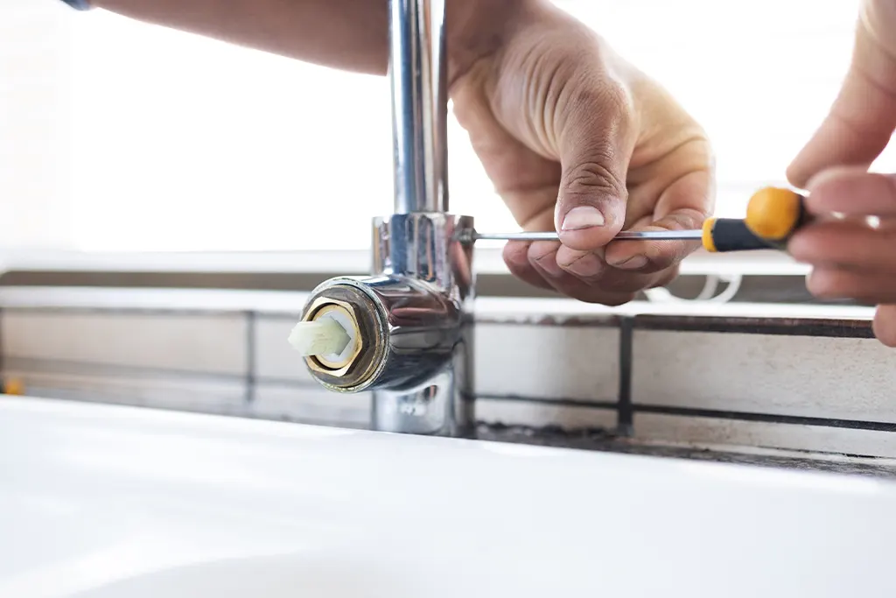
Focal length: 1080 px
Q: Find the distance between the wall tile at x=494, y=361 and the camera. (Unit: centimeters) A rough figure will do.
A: 53 cm
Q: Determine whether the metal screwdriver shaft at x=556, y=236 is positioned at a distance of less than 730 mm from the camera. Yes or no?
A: Yes
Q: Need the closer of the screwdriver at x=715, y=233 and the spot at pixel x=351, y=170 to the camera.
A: The screwdriver at x=715, y=233
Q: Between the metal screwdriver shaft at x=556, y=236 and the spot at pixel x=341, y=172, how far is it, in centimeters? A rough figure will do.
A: 25 cm
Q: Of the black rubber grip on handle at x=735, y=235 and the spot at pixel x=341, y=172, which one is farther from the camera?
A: The spot at pixel x=341, y=172
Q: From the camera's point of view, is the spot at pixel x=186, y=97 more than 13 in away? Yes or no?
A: Yes
